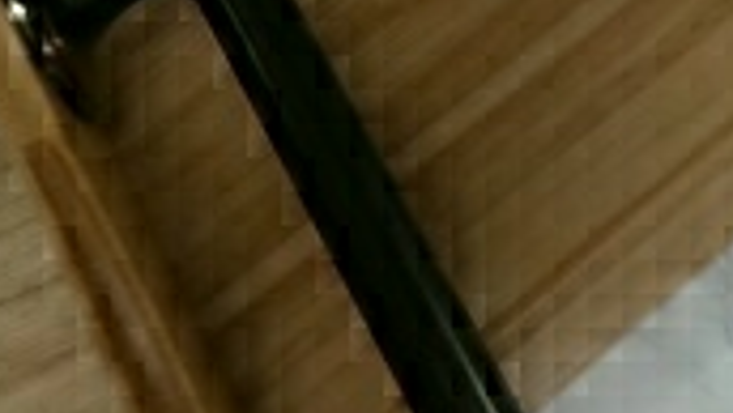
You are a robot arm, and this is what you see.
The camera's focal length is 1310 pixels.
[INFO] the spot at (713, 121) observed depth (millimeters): 367
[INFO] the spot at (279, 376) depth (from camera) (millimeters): 354
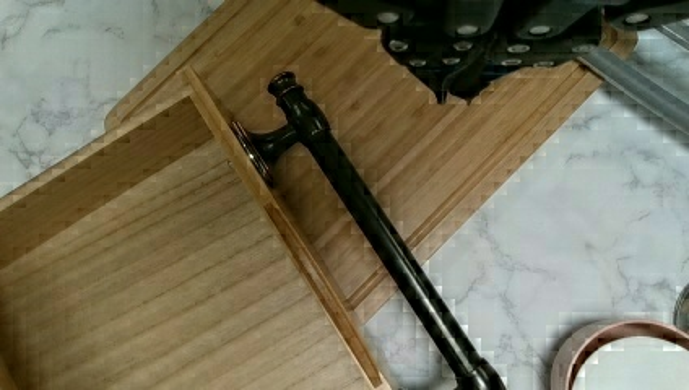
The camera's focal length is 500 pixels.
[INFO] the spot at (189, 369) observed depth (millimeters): 405
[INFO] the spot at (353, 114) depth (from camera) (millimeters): 443
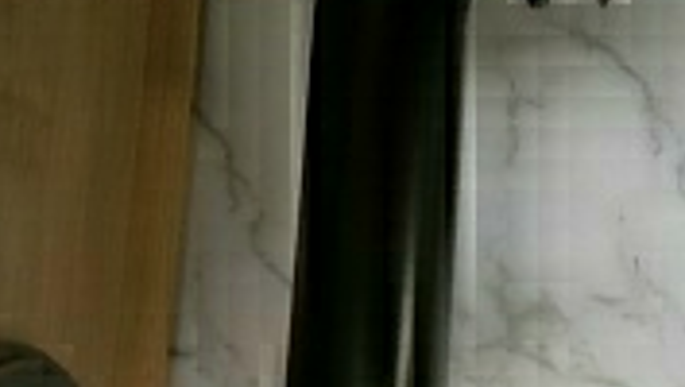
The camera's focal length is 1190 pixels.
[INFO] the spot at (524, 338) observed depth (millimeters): 223
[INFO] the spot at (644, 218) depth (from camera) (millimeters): 226
